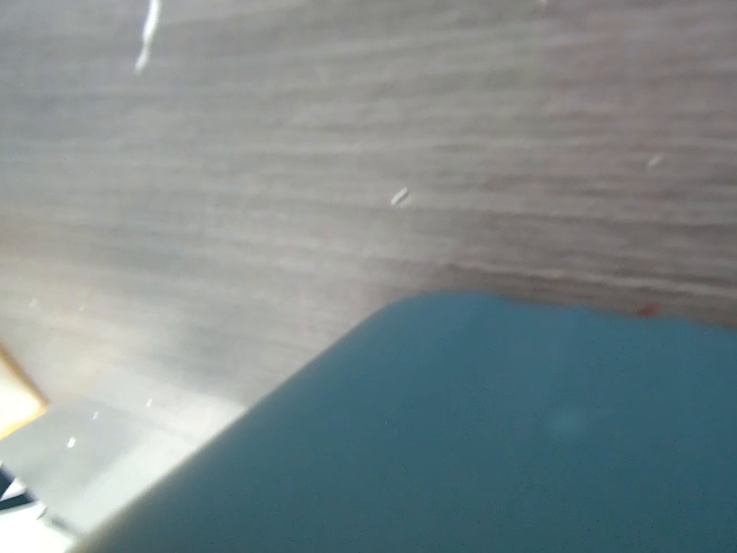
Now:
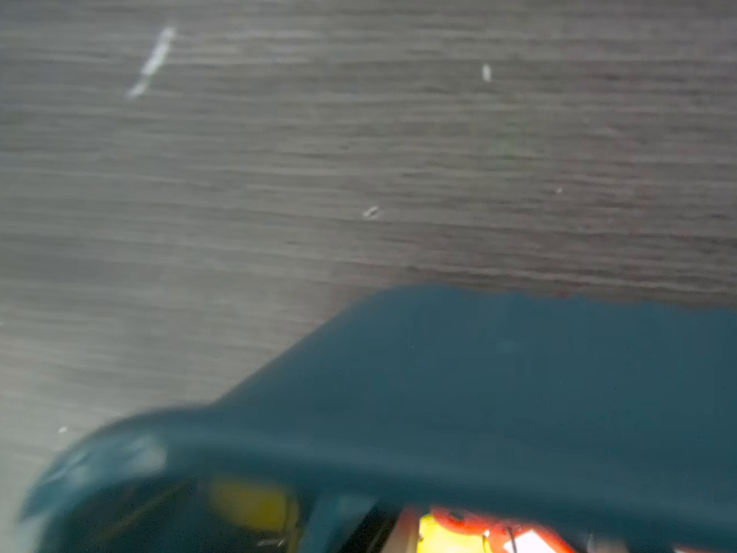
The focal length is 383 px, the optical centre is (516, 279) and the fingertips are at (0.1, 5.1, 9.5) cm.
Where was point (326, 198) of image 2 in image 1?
[348, 181]
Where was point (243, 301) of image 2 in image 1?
[277, 296]
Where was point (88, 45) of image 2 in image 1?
[88, 11]
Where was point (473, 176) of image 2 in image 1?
[527, 146]
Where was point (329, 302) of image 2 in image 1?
[364, 302]
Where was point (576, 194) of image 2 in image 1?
[678, 167]
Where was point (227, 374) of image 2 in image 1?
[274, 369]
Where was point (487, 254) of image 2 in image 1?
[546, 251]
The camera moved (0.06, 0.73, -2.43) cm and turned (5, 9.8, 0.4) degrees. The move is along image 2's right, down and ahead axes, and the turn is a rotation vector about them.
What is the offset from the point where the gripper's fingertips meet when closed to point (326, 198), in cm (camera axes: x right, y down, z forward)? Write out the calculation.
Same point in image 1: (348, 181)
Lens distortion: small
Without the rotation = (348, 181) rotated by (-5, -9.8, -0.4) degrees = (266, 210)
Parallax in x = 266 − 326 = -60 px
Pixels from centre = 266 − 516 = -250 px
Depth = (focal length × move right − pixels from centre × move ahead) ÷ parallax = (383 × 0.06 − (-250) × (-2.43)) ÷ (-60) = (22.98 − 607.5) ÷ (-60) = -584.52 ÷ (-60) = 9.7 cm
Right of the camera ≈ -4.8 cm
Down from the camera ≈ -1.9 cm
From the fingertips = (right, down, depth) − fingertips = (-4.8, -1.9, 9.7) − (0.1, 5.1, 9.5) = (-4.9, -7.0, 0.2) cm
Would closing now pinch that exact spot? no
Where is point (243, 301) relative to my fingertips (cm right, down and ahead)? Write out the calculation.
Same point in image 1: (277, 296)
Lens distortion: small
Without the rotation = (277, 296) rotated by (-5, -9.8, -0.4) degrees = (171, 337)
Parallax in x = 171 − 243 = -72 px
Pixels from centre = 171 − 516 = -345 px
Depth = (focal length × move right − pixels from centre × move ahead) ÷ parallax = (383 × 0.06 − (-345) × (-2.43)) ÷ (-72) = (22.98 − 838.35) ÷ (-72) = -815.37 ÷ (-72) = 11.3 cm
Right of the camera = (x − centre x) × depth ÷ focal length = (243 − 516) × 11.3 ÷ 383 = -8.1 cm
Down from the camera = (y − centre y) × depth ÷ focal length = (301 − 279) × 11.3 ÷ 383 = 0.6 cm
From the fingertips = (right, down, depth) − fingertips = (-8.1, 0.6, 11.3) − (0.1, 5.1, 9.5) = (-8.2, -4.5, 1.8) cm
Would closing now pinch that exact spot? no
